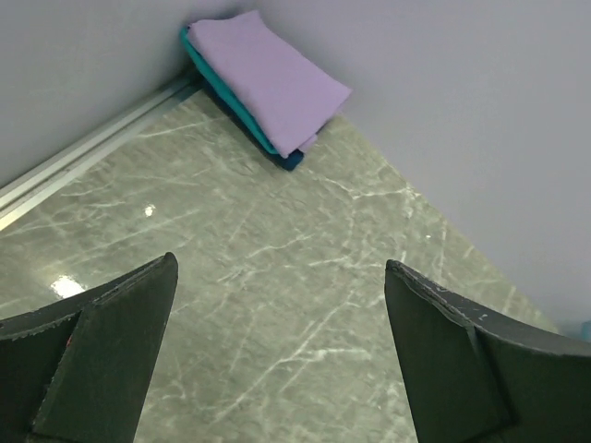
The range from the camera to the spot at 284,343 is 48.6 centimeters.
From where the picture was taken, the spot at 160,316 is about 13.2 centimeters away.
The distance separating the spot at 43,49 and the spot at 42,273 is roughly 22.0 centimeters.
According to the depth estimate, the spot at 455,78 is 60.6 centimeters from the camera.
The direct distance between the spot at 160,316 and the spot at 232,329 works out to 34.1 centimeters.
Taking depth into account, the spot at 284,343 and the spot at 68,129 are 38.5 centimeters apart.
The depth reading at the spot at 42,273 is 37.6 centimeters.
